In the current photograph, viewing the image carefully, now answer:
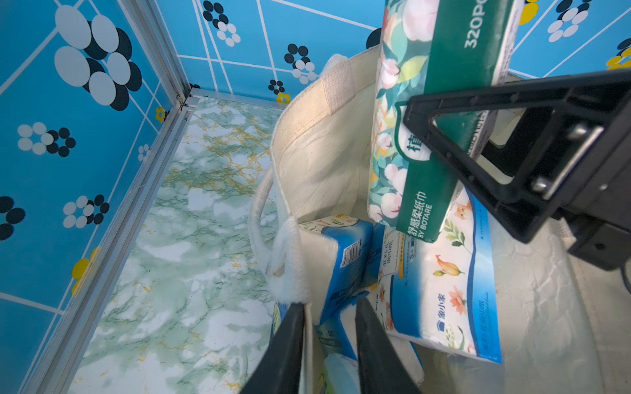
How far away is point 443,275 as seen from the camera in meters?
0.176

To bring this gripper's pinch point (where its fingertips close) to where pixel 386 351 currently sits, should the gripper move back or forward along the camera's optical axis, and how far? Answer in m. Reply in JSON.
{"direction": "back", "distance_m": 0.029}

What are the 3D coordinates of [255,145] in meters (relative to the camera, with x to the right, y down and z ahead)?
(-0.147, -0.078, 0.459)

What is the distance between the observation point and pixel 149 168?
16.88 inches

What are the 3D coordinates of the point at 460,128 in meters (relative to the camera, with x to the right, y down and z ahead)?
(0.072, -0.029, 0.119)

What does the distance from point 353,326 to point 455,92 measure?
0.666ft

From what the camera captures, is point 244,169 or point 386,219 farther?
point 244,169

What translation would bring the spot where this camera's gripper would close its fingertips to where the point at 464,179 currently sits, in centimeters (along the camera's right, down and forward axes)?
(7.1, -5.3, 1.8)

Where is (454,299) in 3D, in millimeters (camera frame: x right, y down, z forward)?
(98, 82, 169)

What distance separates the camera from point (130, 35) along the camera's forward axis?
1.266ft

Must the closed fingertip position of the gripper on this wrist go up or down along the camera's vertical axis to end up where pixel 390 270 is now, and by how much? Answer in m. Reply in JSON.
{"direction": "down", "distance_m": 0.025}

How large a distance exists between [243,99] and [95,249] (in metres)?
0.372

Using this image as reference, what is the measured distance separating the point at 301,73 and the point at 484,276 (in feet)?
1.591

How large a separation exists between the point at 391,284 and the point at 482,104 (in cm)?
15.5

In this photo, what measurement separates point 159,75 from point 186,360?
0.491 meters

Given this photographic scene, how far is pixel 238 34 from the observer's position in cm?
44.1

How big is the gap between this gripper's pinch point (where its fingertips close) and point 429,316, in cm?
10.9

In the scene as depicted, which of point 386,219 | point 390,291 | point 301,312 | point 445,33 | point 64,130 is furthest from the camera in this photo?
point 64,130

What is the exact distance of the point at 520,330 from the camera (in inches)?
7.14

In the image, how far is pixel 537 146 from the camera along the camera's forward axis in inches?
3.58

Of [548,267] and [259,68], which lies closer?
[548,267]

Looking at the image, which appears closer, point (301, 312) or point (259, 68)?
point (301, 312)

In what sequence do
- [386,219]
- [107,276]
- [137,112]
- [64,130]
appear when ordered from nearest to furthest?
[386,219] < [64,130] < [107,276] < [137,112]

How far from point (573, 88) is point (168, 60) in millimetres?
600

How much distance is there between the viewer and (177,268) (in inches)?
13.19

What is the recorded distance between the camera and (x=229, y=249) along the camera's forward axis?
0.360m

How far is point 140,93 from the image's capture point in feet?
1.379
